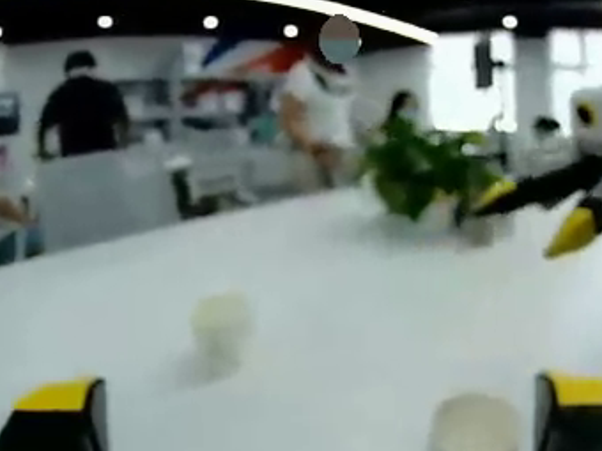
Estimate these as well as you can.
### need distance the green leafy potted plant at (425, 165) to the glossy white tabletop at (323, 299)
About 38.9 centimeters apart.

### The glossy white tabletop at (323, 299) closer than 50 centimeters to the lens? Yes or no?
no

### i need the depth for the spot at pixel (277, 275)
About 76.2 centimeters.

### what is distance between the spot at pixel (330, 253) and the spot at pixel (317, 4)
That's roughly 428.5 centimeters.

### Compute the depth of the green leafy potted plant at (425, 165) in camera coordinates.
It's roughly 80.5 centimeters from the lens.

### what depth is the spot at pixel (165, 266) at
Looks like 82.0 centimeters.

